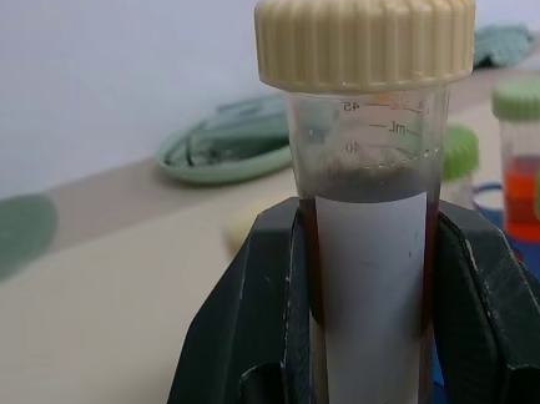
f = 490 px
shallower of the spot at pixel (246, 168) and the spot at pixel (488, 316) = The spot at pixel (488, 316).
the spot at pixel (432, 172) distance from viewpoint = 3.0 inches.
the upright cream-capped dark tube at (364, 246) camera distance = 3.1 inches.
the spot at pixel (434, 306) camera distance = 3.4 inches.
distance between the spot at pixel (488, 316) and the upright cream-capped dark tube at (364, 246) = 0.9 inches.
